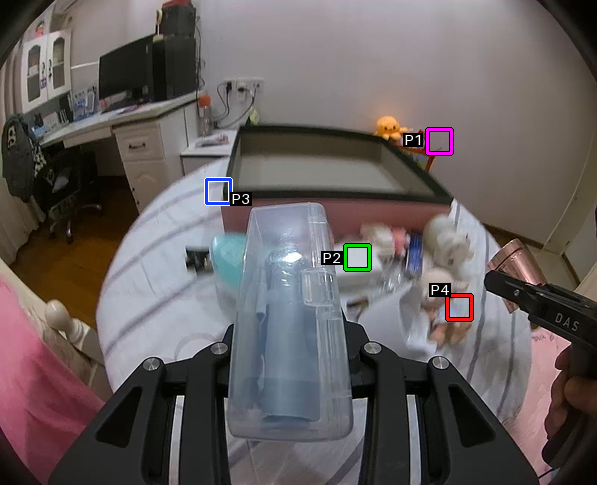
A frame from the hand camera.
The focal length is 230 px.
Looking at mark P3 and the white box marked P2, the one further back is mark P3.
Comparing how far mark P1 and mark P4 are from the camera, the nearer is mark P4.
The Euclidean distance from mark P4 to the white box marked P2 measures 13 cm.
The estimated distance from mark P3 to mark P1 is 155 cm.
